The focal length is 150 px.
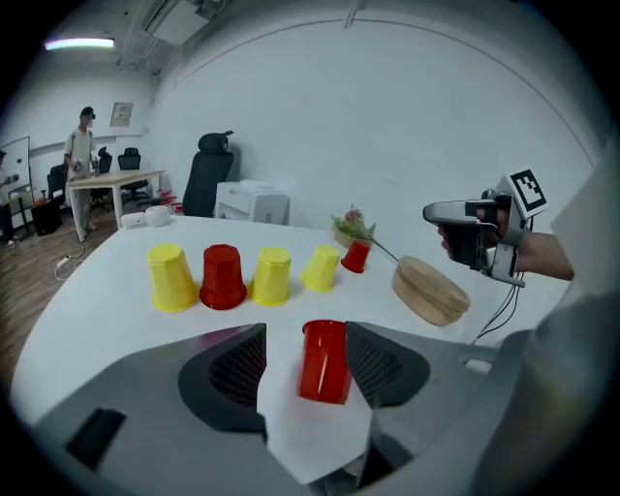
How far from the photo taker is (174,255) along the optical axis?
5.60 inches

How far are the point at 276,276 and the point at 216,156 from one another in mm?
1070

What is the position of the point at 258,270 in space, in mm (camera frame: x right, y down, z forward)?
(-73, 31, 206)

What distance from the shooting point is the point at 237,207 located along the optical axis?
668mm

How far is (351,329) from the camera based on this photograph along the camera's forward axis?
8.8cm

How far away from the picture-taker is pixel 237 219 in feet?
2.261

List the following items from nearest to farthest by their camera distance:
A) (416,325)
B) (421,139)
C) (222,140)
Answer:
(416,325) → (421,139) → (222,140)

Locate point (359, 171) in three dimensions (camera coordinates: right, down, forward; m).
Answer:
(0.258, -0.389, 0.664)

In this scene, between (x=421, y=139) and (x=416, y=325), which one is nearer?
(x=416, y=325)

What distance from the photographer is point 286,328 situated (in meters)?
0.194

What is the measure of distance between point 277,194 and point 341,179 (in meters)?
0.346

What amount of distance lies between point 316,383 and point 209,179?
1.147 m

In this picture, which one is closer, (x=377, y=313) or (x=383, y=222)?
(x=377, y=313)

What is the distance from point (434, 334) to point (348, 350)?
320 mm

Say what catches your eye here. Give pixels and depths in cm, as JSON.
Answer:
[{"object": "upside-down red cup", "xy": [324, 361], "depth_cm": 11.6}, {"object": "round wooden board", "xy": [431, 289], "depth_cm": 26.6}]

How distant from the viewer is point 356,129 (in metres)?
0.596

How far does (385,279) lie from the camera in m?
0.408

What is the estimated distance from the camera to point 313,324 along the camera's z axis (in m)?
0.147
